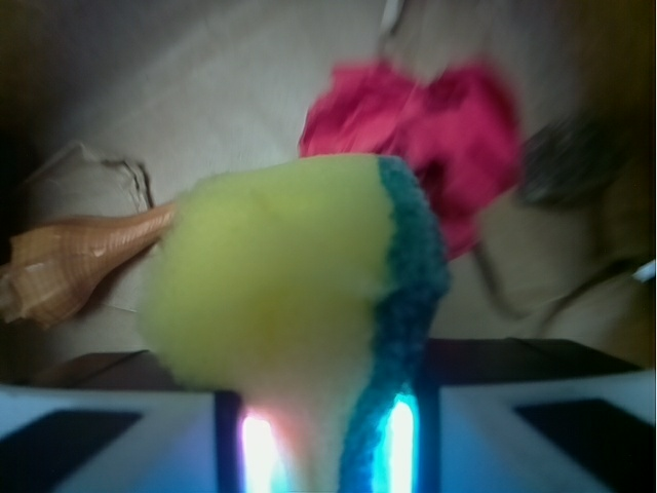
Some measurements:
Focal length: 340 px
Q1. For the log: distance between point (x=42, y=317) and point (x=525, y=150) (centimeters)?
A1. approximately 18.1 centimetres

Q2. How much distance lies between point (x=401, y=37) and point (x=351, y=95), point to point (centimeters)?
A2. approximately 4.9 centimetres

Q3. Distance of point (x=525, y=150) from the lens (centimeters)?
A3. approximately 12.4 centimetres

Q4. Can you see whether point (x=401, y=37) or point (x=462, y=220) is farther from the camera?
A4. point (x=401, y=37)

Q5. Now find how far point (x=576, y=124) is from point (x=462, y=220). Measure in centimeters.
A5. approximately 5.3 centimetres

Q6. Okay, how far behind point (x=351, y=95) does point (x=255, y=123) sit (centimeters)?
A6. approximately 3.0 centimetres

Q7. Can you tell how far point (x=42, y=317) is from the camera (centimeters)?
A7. approximately 10.5 centimetres

